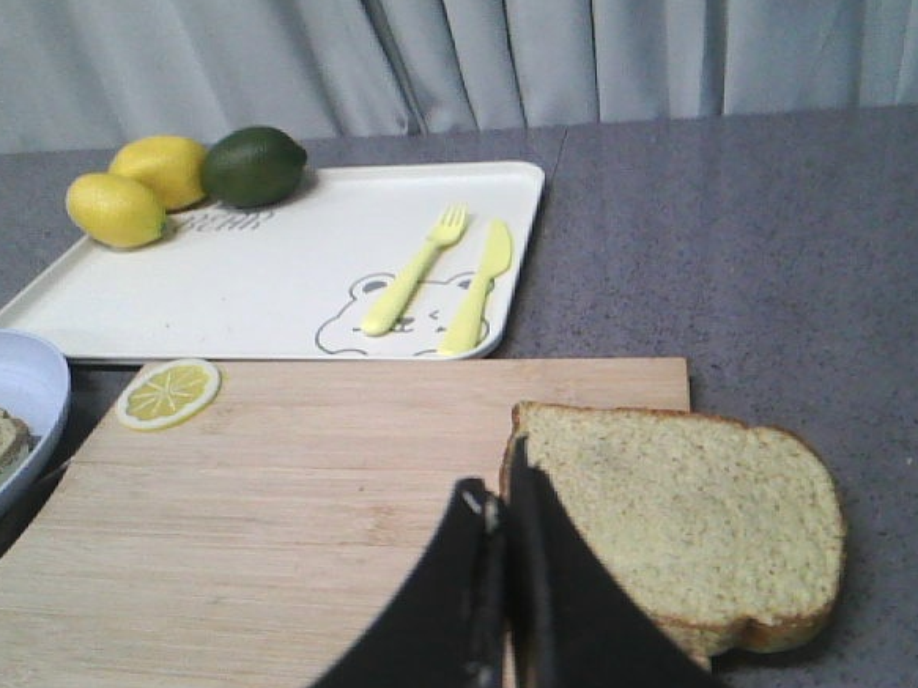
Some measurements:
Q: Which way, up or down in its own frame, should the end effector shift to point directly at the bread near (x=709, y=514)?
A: down
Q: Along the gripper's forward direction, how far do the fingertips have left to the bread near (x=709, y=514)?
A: approximately 17.4 cm
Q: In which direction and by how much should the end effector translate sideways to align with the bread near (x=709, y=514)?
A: right: 8.6 cm
